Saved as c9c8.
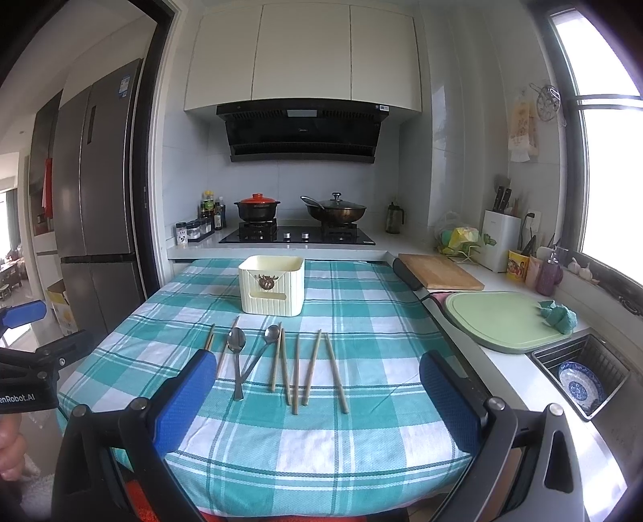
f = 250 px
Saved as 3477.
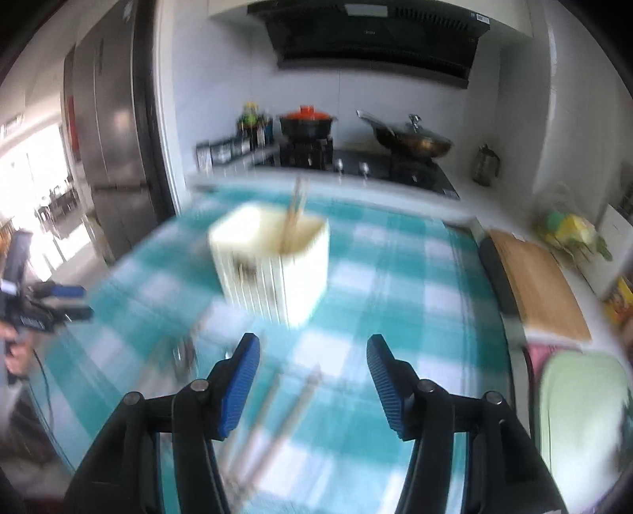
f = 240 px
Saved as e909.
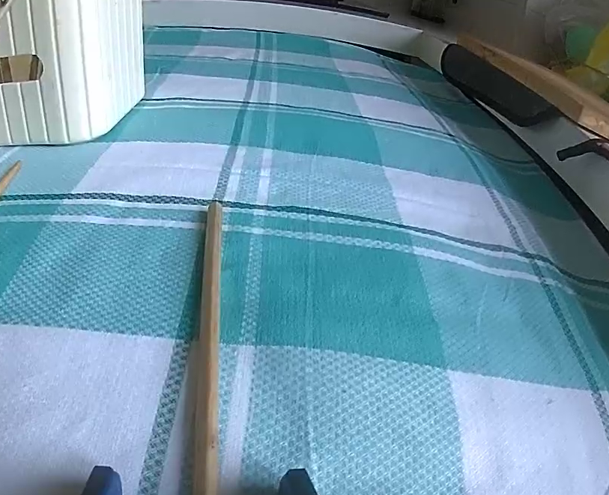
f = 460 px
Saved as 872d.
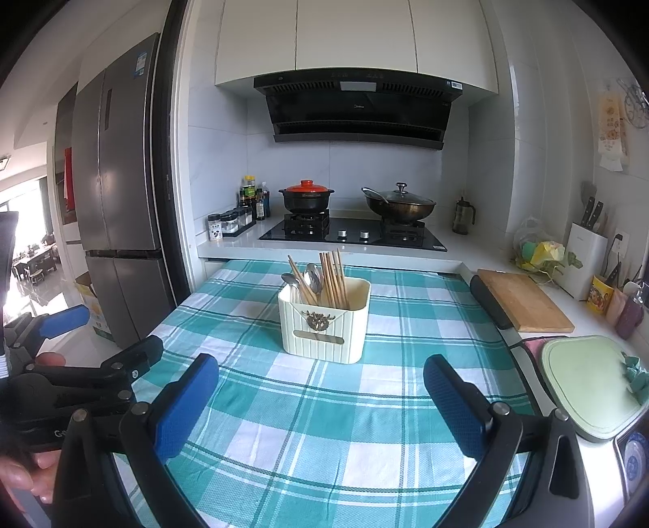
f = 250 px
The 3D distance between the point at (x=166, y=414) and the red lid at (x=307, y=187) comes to 43 in.
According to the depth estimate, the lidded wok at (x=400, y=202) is 36 in from the camera.
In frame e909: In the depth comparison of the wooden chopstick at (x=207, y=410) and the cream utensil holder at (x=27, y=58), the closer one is the wooden chopstick.
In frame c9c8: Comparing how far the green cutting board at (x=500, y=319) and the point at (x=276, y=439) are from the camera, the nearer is the point at (x=276, y=439).
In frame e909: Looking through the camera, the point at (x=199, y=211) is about 9 in away.
